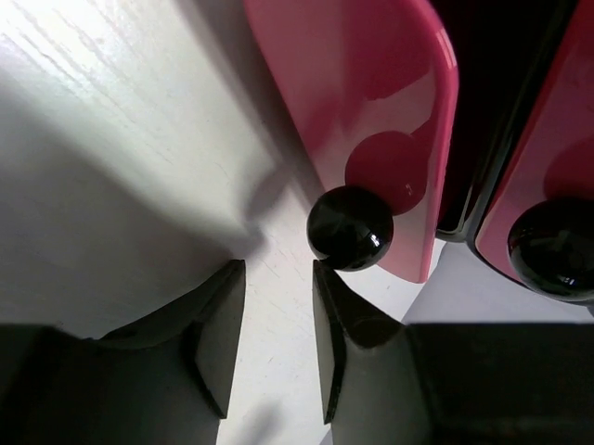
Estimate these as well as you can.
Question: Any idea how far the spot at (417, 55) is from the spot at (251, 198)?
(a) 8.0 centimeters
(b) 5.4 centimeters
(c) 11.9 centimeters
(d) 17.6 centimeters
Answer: (a)

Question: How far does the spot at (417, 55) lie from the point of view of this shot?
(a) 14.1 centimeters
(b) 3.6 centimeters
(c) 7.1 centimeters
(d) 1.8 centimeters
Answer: (c)

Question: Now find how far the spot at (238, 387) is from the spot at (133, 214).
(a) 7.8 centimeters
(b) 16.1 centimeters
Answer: (b)

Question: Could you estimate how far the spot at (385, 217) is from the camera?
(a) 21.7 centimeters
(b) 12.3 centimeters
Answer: (b)

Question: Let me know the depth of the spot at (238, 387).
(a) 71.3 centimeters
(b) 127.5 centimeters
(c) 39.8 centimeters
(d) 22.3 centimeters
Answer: (d)

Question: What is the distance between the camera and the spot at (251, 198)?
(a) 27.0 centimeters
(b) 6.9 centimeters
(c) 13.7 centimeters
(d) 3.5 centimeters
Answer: (c)

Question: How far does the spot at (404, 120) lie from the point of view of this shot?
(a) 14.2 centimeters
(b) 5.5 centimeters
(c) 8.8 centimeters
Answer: (c)

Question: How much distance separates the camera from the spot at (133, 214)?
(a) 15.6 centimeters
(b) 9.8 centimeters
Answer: (b)

